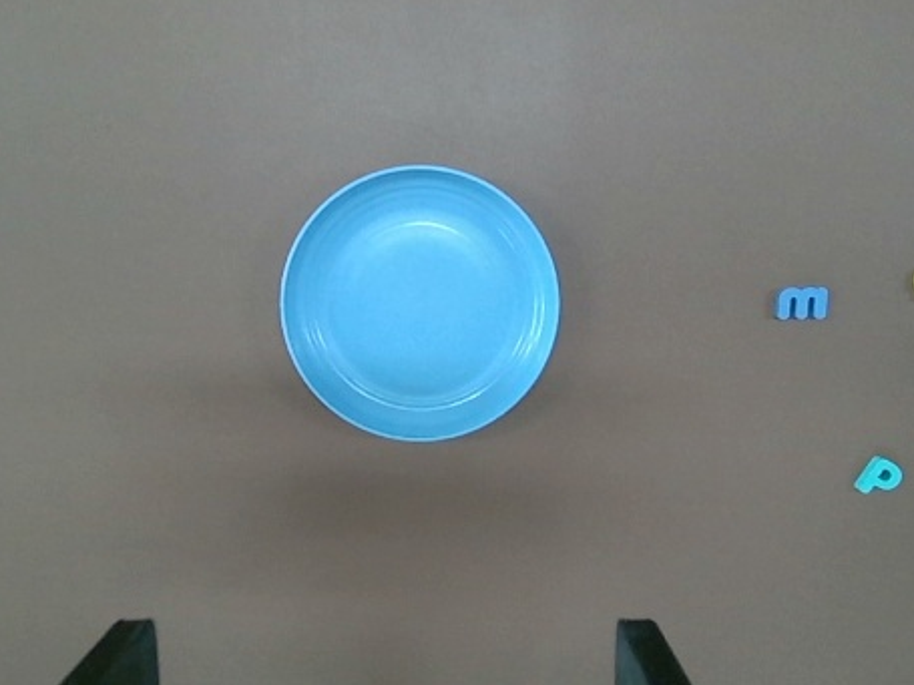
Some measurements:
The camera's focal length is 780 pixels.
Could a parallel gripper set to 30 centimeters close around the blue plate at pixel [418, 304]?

yes

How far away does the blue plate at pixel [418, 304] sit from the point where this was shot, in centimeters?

around 56.6 centimeters

